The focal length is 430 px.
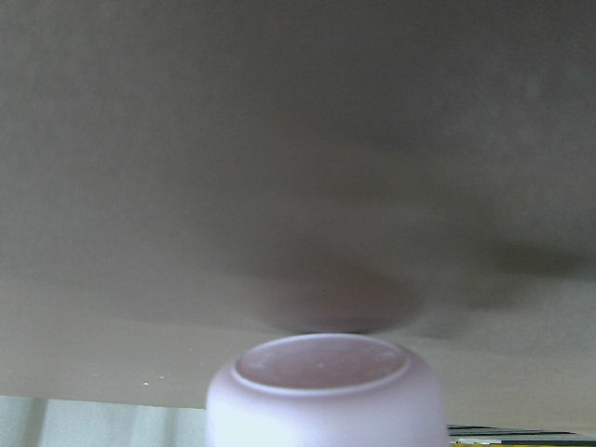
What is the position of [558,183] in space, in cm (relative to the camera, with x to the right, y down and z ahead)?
(4.1, -0.7, 6.8)

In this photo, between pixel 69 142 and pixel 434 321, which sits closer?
pixel 69 142

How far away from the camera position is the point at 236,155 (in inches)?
2.57

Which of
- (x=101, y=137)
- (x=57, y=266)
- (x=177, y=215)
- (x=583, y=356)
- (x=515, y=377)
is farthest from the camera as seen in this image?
(x=515, y=377)

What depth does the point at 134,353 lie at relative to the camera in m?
0.211

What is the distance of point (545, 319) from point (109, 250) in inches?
4.90

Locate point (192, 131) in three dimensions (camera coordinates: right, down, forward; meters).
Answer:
(-0.015, -0.013, 0.061)

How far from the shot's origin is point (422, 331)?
0.488 feet

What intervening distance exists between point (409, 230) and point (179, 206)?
44mm

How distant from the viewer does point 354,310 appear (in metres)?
0.131

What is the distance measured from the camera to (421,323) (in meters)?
0.141

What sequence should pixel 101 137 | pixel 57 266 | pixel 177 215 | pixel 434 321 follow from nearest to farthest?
1. pixel 101 137
2. pixel 177 215
3. pixel 57 266
4. pixel 434 321

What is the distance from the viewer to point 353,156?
64 millimetres

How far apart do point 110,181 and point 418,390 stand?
3.11 inches

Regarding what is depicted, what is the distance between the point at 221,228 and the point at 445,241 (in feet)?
0.149

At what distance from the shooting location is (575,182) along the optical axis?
6.8 centimetres

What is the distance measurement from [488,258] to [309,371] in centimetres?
4.8

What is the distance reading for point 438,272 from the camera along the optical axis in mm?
102

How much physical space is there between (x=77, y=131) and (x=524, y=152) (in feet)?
0.210

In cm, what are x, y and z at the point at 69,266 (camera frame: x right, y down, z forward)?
(-5.8, 1.0, 11.0)

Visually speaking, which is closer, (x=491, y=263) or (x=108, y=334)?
(x=491, y=263)

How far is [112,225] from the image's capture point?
8.8 cm

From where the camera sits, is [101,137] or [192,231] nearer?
[101,137]
